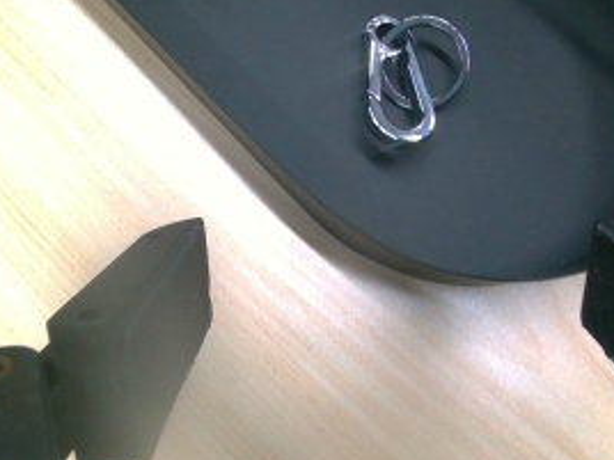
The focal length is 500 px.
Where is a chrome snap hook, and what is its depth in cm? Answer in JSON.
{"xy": [388, 35], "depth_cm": 16.8}
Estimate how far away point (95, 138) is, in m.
0.16
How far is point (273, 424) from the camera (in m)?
0.14
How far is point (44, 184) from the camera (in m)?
0.15
